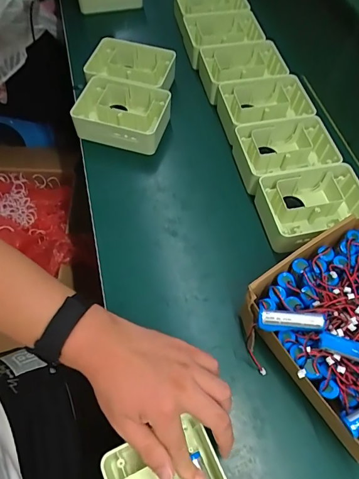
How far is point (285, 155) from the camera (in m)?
0.57
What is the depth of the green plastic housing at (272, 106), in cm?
64.6
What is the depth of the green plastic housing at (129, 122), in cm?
63.6
